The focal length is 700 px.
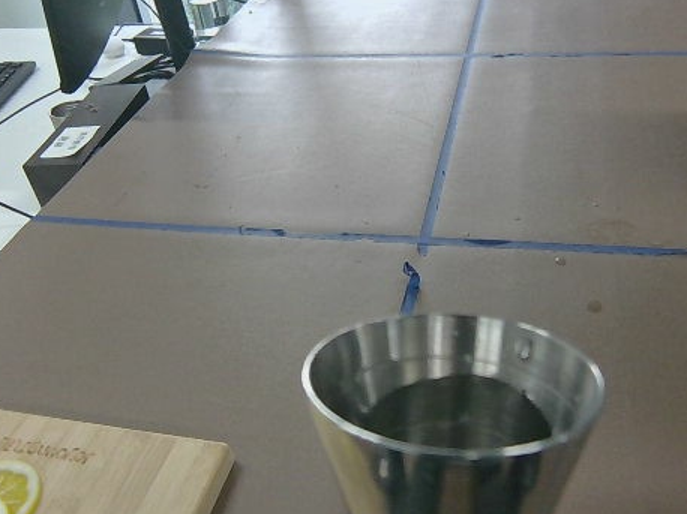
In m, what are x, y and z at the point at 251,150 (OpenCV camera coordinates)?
(-0.102, -0.118, 0.778)

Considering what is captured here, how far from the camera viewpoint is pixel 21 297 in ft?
2.045

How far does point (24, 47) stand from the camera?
1.434m

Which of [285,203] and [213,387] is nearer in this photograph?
[213,387]

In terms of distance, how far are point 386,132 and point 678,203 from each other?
31.6 cm

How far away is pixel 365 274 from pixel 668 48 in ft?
1.815

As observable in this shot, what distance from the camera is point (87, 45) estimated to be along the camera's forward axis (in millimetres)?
925

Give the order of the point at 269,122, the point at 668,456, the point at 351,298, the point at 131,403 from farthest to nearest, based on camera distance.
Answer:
the point at 269,122 > the point at 351,298 > the point at 131,403 > the point at 668,456

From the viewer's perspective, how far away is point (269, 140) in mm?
795

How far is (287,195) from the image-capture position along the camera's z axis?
0.697 metres

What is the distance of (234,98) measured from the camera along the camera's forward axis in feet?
2.925

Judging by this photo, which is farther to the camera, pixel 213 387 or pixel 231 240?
pixel 231 240

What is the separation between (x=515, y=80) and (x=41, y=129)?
74.0 cm

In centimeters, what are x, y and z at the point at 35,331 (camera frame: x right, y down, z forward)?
(-25.0, 6.1, 58.5)

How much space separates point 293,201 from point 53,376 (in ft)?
0.874

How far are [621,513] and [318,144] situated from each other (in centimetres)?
50.1

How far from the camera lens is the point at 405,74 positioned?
0.889 metres

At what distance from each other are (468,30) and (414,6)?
141mm

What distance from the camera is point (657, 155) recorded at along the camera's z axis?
671mm

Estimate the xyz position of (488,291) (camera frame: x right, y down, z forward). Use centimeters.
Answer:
(11.5, 2.7, 55.0)

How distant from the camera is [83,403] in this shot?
0.516m

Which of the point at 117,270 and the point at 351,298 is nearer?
the point at 351,298

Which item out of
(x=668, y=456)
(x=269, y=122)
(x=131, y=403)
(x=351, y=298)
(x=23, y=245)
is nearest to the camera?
(x=668, y=456)
